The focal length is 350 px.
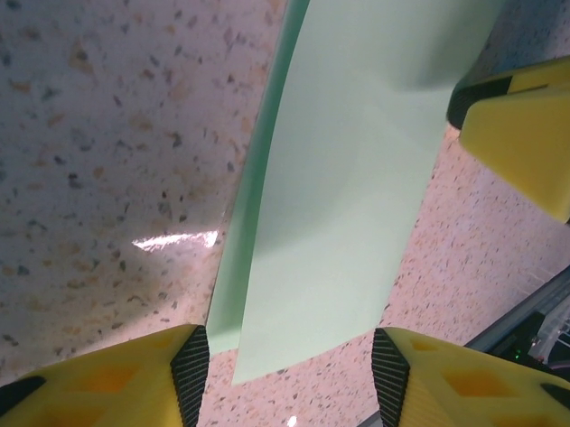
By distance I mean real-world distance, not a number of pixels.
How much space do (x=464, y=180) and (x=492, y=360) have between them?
135 millimetres

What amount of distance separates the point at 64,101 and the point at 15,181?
1.9 centimetres

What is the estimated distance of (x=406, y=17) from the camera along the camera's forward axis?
115mm

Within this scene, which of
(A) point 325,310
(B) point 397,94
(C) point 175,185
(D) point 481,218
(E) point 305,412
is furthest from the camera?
(D) point 481,218

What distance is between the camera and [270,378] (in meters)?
0.149

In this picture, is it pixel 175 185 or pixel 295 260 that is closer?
pixel 175 185

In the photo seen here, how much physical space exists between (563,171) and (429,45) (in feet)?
0.216

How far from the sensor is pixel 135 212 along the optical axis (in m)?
0.087

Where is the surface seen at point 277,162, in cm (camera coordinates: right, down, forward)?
(-0.2, -1.6, 10.7)

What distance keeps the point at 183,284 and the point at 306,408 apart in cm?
11.5

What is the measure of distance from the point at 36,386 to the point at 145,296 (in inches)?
1.51

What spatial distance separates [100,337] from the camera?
0.310 feet

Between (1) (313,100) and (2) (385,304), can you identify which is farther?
(2) (385,304)

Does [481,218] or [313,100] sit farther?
[481,218]

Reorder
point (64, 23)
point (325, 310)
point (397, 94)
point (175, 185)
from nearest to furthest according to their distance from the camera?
1. point (64, 23)
2. point (175, 185)
3. point (397, 94)
4. point (325, 310)

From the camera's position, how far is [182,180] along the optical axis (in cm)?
9.1

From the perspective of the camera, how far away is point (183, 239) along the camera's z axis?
98 millimetres

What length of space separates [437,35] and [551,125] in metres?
0.058

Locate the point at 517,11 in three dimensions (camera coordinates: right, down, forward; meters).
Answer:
(0.102, -0.089, 0.152)

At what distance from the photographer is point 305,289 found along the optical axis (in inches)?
5.50

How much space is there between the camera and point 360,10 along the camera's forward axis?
10.3cm

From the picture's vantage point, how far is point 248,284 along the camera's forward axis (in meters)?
0.120

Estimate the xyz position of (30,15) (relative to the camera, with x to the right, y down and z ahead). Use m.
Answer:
(-0.045, -0.035, 0.062)
